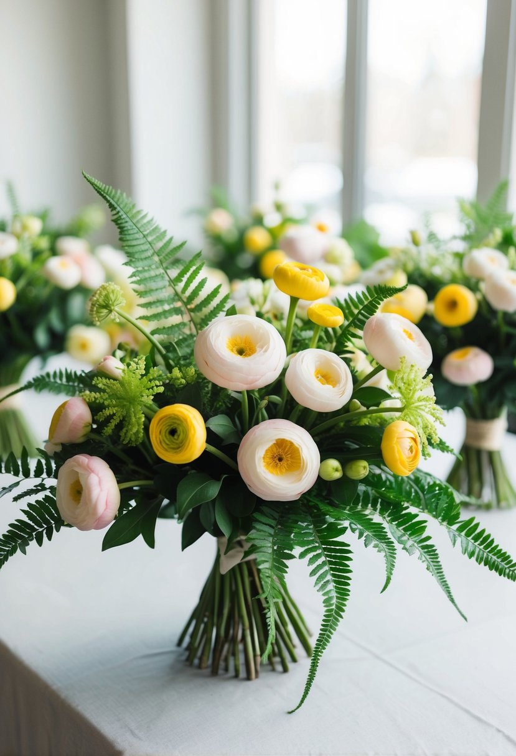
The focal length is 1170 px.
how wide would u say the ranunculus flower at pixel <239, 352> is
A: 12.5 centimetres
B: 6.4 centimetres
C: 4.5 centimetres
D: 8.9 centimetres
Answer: B
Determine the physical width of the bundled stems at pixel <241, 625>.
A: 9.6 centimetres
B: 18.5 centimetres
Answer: A
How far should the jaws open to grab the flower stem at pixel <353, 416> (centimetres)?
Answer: 0.5 centimetres
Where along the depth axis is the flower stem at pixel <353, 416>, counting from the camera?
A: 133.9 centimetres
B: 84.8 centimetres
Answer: B
